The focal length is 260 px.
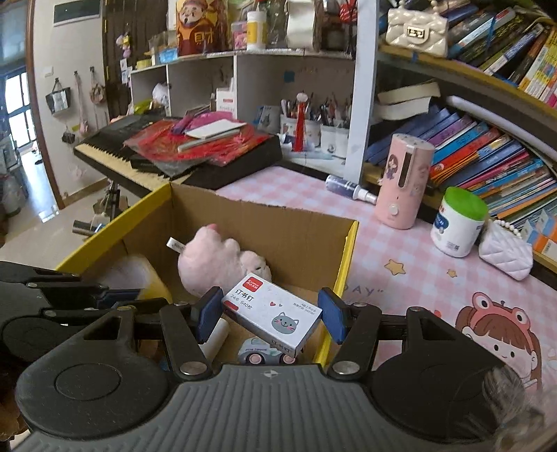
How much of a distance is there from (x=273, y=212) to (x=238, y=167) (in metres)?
0.32

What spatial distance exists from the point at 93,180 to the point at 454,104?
2.65 m

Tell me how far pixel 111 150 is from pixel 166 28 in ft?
2.89

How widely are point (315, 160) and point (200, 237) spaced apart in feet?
1.63

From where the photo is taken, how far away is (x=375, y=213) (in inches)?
18.56

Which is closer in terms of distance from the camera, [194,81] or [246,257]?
[246,257]

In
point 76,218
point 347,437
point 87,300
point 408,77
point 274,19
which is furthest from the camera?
point 76,218

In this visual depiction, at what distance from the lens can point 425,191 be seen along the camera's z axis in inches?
18.92

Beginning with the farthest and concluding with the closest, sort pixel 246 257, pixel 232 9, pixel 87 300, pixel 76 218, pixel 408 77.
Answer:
pixel 76 218 → pixel 232 9 → pixel 408 77 → pixel 246 257 → pixel 87 300

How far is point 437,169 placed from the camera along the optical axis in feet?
1.56

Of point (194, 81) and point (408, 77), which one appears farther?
point (194, 81)

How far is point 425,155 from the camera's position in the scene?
35.4cm

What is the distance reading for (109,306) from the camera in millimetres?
159

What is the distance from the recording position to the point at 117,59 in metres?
1.46

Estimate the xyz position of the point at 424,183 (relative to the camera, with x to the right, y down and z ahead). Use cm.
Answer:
(27.0, -8.4, 38.9)

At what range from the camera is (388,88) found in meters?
0.47

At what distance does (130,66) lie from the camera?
1388mm

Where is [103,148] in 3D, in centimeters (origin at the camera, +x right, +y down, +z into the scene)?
(-61.9, -31.0, 79.2)

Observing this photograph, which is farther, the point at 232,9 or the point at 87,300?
the point at 232,9

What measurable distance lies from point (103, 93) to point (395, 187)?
2457 mm

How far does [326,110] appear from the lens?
2.259 ft

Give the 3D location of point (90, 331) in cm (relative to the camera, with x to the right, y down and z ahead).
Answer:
(-5.7, 3.2, 6.4)

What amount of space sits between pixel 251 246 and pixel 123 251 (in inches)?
5.98
